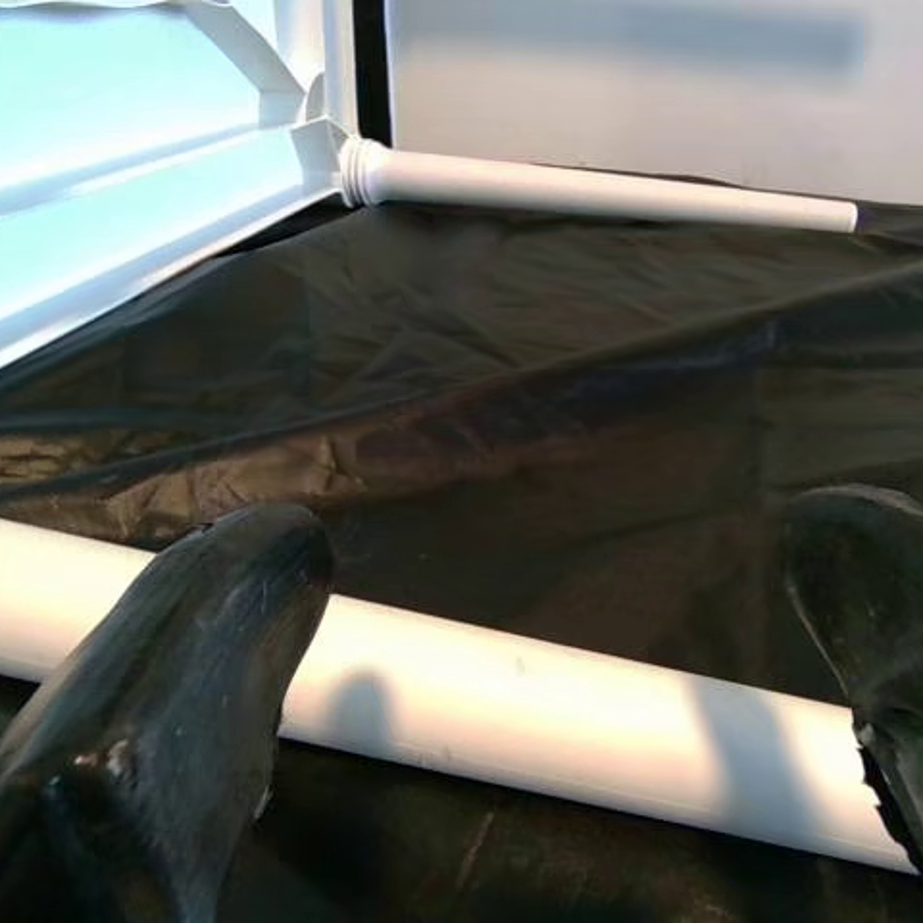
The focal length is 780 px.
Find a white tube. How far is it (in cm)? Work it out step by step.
Location: (375, 174)
Opposite edges: (342, 171), (804, 196)
Size in the image = √((804 − 342)² + (196 − 171)²) = 463 px
True size ≈ 32.9 cm
Distance = focal length × true size / size in the image = 780 × 32.9 / 463 = 55.4 cm
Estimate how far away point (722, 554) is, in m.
0.219
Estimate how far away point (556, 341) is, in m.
0.361
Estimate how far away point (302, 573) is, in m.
0.092
